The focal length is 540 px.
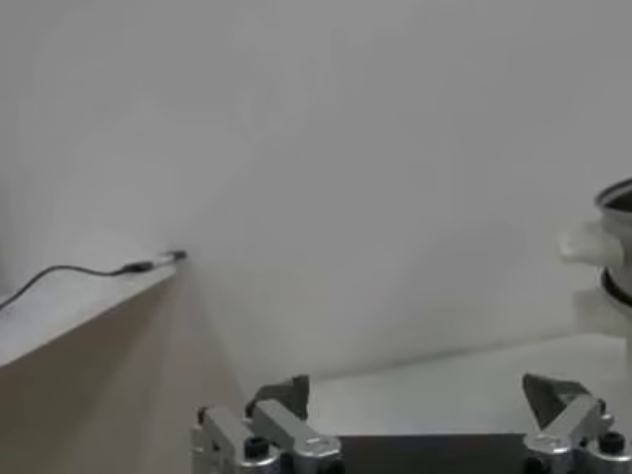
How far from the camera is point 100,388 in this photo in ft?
2.776

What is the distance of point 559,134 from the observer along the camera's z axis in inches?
25.55

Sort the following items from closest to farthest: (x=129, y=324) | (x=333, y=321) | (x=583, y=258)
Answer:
1. (x=583, y=258)
2. (x=333, y=321)
3. (x=129, y=324)

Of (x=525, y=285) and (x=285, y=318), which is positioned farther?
(x=285, y=318)

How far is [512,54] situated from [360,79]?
0.630ft

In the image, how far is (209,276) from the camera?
2.558ft

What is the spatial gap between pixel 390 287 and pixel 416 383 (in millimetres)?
135

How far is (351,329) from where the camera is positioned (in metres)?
0.750

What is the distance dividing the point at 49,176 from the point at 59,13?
0.709 ft

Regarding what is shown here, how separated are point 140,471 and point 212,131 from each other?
0.535 metres

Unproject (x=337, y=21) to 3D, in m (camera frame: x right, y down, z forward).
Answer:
(0.030, -0.270, 0.687)

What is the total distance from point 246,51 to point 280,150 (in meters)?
0.132

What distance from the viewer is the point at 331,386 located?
723 millimetres

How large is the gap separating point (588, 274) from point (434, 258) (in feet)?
0.679

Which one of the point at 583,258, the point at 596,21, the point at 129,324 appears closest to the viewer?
the point at 583,258

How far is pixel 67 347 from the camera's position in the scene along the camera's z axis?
84.4 cm

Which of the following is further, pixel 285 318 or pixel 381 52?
pixel 285 318

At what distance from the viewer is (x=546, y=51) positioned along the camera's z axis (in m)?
0.636

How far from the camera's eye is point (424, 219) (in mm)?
703

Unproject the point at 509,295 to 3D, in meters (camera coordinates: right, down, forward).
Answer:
(0.262, 0.079, 0.696)

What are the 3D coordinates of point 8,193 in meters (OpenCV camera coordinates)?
(-0.430, -0.061, 0.823)

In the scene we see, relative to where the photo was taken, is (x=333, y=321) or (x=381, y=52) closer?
(x=381, y=52)

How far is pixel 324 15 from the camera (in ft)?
2.261
